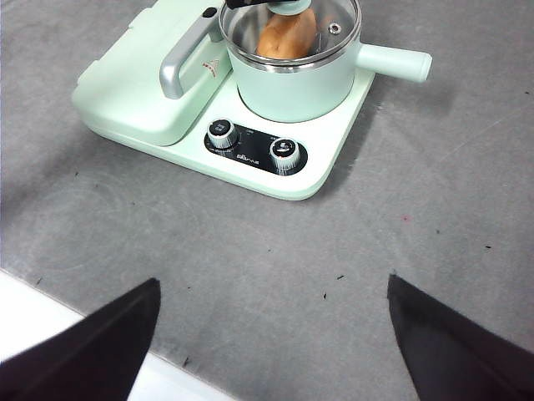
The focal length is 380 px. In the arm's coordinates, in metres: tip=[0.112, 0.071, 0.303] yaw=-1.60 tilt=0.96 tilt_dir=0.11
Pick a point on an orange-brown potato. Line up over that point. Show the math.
Orange-brown potato: at (286, 36)
Where the gripper would land: (328, 394)
Error right in the image ≈ -0.016 m
Error up in the image ≈ 0.347 m
Image right, in the arm's axes = (cos(yaw), sin(yaw)) = (cos(-1.60), sin(-1.60)) = (-0.029, -1.000)
Image up, in the arm's axes = (-sin(yaw), cos(yaw)) = (1.000, -0.029)
Move = error right · image right + error up · image up = -0.016 · (-0.029, -1.000) + 0.347 · (1.000, -0.029) = (0.347, 0.006) m
Goal = tip + move = (0.112, 0.071) + (0.347, 0.006) = (0.459, 0.077) m
Distance to move = √(0.347² + 0.006²) = 0.347 m
Lined up to begin with (within 0.02 m)? 0.347 ≥ 0.02, so no
